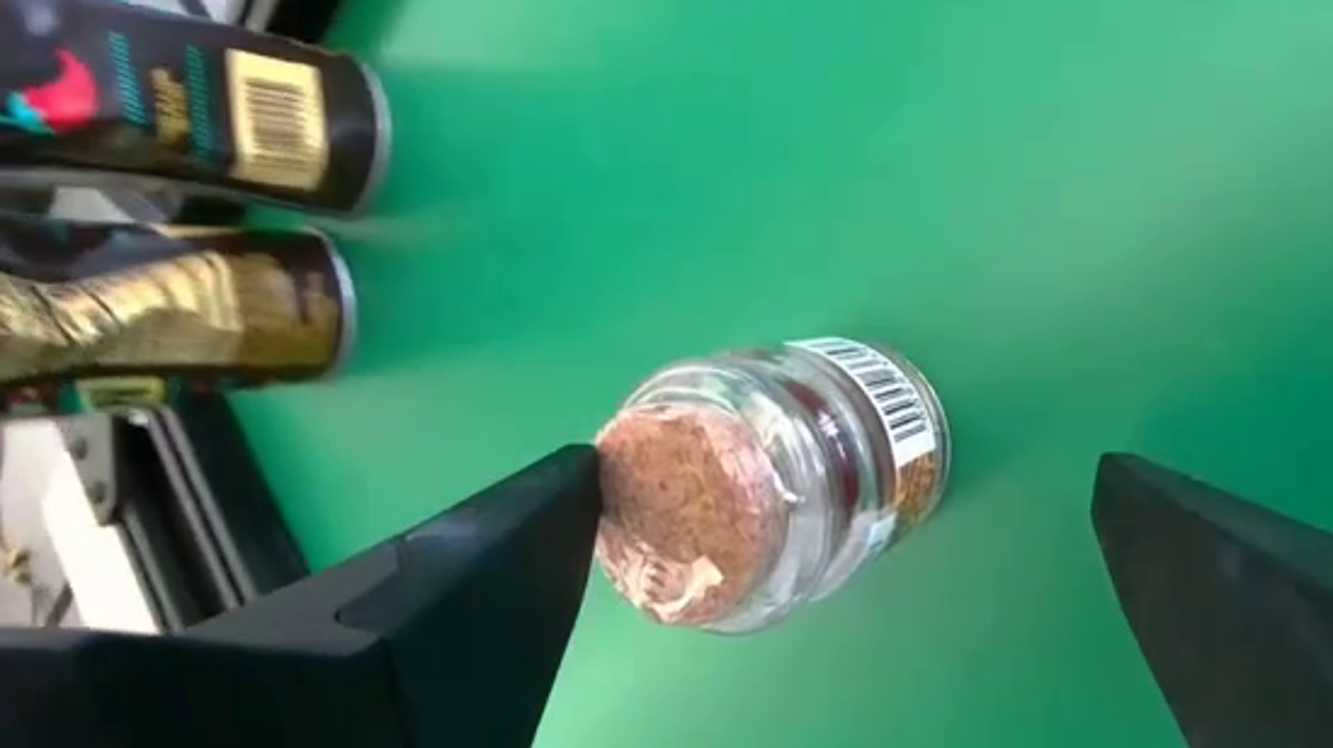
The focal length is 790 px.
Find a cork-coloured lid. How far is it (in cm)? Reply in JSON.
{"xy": [763, 486], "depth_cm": 10.0}
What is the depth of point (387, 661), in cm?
6.1
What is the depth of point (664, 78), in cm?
16.1
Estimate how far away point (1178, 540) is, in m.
0.08
